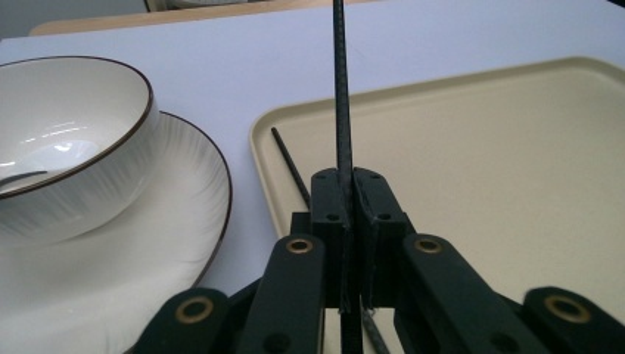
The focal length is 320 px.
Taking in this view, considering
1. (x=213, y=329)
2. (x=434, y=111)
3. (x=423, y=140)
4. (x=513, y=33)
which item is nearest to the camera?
(x=213, y=329)

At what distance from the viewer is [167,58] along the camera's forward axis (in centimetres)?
32.5

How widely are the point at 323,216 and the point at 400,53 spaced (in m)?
0.318

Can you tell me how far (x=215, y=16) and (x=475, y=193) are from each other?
382 millimetres

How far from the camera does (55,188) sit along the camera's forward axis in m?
0.126

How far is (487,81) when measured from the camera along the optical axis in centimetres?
30.7

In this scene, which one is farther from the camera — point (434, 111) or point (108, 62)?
point (434, 111)

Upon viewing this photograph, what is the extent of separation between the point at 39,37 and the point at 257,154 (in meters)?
0.315

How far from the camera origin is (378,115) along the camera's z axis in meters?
0.270

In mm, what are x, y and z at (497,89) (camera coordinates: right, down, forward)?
(176, -84, 304)

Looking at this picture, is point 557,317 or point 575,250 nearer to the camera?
point 557,317

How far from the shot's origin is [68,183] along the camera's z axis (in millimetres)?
128

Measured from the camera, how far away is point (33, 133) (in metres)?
0.188

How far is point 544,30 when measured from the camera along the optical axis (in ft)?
1.310

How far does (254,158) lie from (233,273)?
0.081 m

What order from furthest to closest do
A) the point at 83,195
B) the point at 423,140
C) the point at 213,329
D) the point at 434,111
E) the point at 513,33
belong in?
the point at 513,33 → the point at 434,111 → the point at 423,140 → the point at 83,195 → the point at 213,329

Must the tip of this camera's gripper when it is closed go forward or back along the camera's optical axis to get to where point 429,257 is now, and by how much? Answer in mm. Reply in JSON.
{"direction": "back", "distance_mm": 48}

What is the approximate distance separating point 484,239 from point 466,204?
1.05 inches

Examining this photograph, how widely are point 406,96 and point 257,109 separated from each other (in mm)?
132

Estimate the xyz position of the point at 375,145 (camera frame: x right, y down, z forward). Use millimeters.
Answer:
(48, -25, 246)

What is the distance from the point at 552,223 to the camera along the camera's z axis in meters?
0.203

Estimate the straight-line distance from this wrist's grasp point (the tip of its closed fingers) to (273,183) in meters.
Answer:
0.109

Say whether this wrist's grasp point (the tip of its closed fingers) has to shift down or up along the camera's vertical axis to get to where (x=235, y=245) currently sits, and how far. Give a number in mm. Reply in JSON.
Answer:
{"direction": "down", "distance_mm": 32}

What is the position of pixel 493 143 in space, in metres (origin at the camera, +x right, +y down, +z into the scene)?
(0.143, -0.027, 0.252)

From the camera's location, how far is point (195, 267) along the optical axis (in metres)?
0.165

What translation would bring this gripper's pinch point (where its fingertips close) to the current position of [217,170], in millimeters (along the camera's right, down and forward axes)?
(-68, -12, 81)
